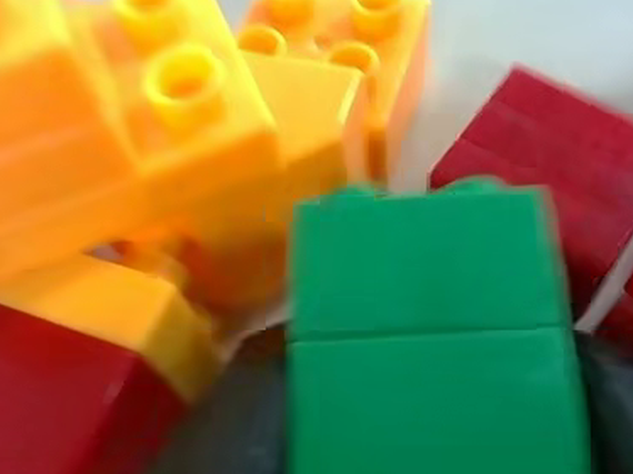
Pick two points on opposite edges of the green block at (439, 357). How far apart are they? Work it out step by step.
Actual size: about 3.3 cm
Edges: (286, 362), (575, 353)
Size in pixels = sqrt((575 - 286)^2 + (362 - 353)^2) = 289 px
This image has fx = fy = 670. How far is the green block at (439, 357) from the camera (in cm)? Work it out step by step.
Depth = focal length * actual size / size in pixels = 670 * 3.3 / 289 = 7.7 cm
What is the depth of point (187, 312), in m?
0.083
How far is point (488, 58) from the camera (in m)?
0.140
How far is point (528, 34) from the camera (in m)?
0.143
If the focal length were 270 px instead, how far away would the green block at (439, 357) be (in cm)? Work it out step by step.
Depth = focal length * actual size / size in pixels = 270 * 3.3 / 289 = 3.1 cm
